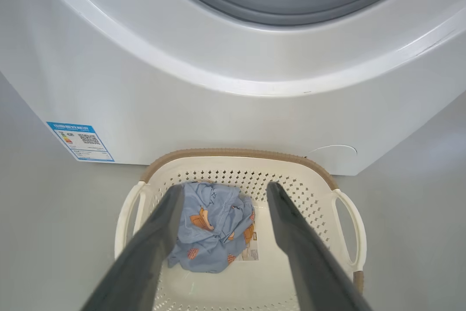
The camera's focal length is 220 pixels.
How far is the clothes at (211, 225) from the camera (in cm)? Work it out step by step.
Real size ≈ 13.5 cm
Endpoints: (207, 272), (216, 183)
Apparent size = √((216 - 207)² + (272 - 183)²) = 89 px
Distance = focal length × real size / apparent size = 220 × 13.5 / 89 = 33.4 cm
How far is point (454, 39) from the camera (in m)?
0.199
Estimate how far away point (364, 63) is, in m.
0.240
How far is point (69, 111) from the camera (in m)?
0.270
